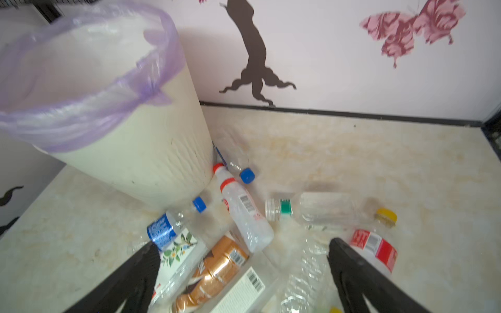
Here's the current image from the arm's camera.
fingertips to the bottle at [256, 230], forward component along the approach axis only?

6.1 in

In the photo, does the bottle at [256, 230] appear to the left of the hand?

Nope

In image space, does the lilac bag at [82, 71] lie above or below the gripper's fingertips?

Above

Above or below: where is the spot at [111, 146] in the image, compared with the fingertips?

Above

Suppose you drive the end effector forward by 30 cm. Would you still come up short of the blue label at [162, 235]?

Nope

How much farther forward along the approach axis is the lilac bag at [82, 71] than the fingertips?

12.2 in

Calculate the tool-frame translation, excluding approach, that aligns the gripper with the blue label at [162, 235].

5.9 in left and 7.9 in down

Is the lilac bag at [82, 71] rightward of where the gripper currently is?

Nope

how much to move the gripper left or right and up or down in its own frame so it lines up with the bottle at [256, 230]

1.1 in right and 6.9 in down

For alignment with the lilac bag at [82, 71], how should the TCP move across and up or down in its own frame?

12.2 in left and 2.4 in up

